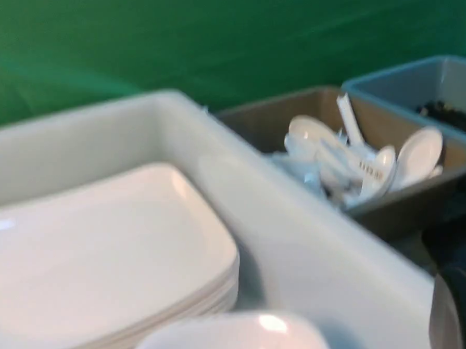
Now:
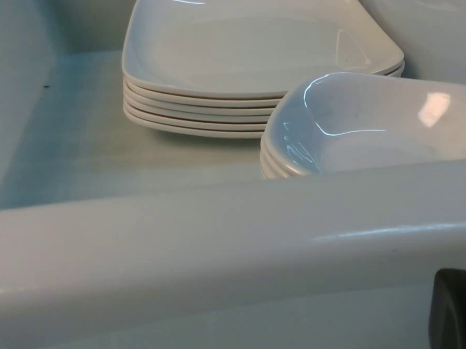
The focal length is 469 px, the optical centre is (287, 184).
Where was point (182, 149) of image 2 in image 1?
out of view
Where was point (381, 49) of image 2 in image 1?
[218, 233]
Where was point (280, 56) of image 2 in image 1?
[121, 261]
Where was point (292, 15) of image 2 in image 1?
[127, 201]
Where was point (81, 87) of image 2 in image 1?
out of view
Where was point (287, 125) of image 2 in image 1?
out of view
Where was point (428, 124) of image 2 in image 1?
out of view
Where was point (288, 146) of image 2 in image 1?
out of view
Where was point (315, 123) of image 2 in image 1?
out of view
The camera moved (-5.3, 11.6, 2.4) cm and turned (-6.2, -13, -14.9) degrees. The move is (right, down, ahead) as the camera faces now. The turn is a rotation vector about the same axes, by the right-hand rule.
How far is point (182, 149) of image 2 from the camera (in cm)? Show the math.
Match in image 1: out of view, so can't triangulate
Estimated depth ≈ 40.0 cm
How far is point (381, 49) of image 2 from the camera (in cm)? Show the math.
Match in image 1: (218, 233)
Lens distortion: small
Without the rotation = (218, 233) rotated by (6.2, 13, 14.9) degrees = (320, 177)
Parallax in y = 177 - 49 = 128 px
Pixels from centre = 177 - 184 = -7 px
Depth = (focal length · move down - pixels from centre · move ahead) / parallax = (469 · 11.6 - (-7) · 2.4) / 128 = (5440.4 - (-16.8)) / 128 = 5457.2 / 128 = 42.6 cm
